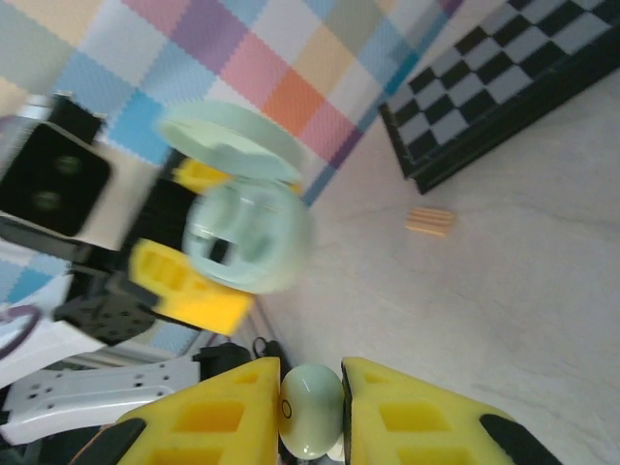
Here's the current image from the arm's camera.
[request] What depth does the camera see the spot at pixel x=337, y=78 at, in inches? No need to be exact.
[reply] Approx. 27 inches.
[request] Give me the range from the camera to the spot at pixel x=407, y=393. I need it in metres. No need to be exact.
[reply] Approx. 0.07 metres.
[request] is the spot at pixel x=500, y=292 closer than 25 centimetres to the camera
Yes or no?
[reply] No.
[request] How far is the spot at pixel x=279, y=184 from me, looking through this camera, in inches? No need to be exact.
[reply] Approx. 5 inches.
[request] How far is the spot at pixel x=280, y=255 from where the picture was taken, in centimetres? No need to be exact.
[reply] Approx. 12 centimetres.
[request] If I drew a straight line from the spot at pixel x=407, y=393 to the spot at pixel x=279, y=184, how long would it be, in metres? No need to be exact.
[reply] Approx. 0.08 metres.
